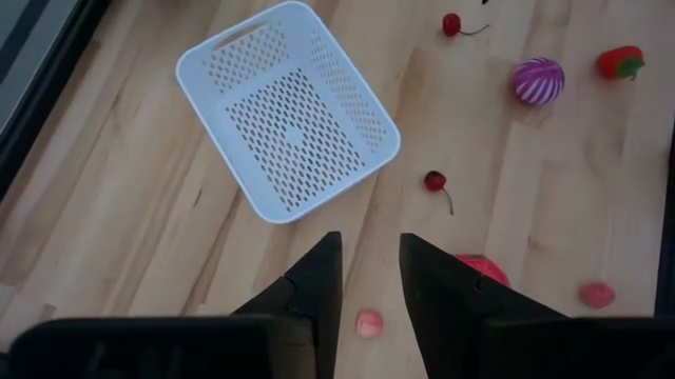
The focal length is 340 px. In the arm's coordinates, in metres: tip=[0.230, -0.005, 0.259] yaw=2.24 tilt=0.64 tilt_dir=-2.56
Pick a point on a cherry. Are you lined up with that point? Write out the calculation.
Cherry: pixel (435, 178)
Going straight down, the gripper lands at: (336, 282)
Error right in the picture: about 0.109 m
Error up in the picture: about 0.110 m
Picture right, in the arm's axes = (cos(yaw), sin(yaw)) = (cos(2.24), sin(2.24)) = (-0.620, 0.784)
Picture up, in the arm's axes = (-sin(yaw), cos(yaw)) = (-0.784, -0.620)
Move = error right * picture right + error up * picture up = 0.109 * (-0.620, 0.784) + 0.110 * (-0.784, -0.620) = (-0.154, 0.017) m
Target = tip + move = (0.230, -0.005) + (-0.154, 0.017) = (0.076, 0.012) m
Length of the move = sqrt((-0.154)^2 + 0.017^2) = 0.155 m
Lined up (within 0.02 m)? 0.155 >= 0.02, so no
